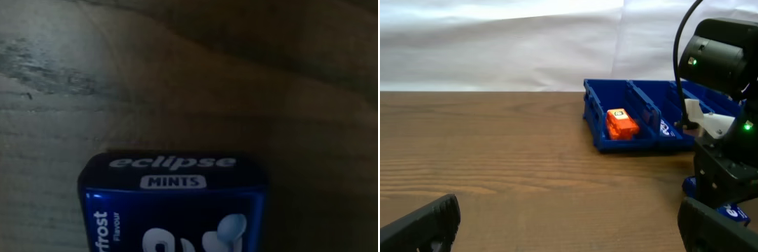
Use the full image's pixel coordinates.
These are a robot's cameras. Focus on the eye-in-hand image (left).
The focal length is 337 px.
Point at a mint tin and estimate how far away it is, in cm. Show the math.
Position in the image: (174, 246)
Edges: (89, 245), (258, 245)
Apparent size = 258 - 89 = 169 px
Real size ≈ 3.4 cm
Depth = focal length × real size / apparent size = 337 × 3.4 / 169 = 6.8 cm
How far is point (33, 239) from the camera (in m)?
0.091
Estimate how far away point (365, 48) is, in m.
0.076
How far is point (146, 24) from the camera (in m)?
0.074
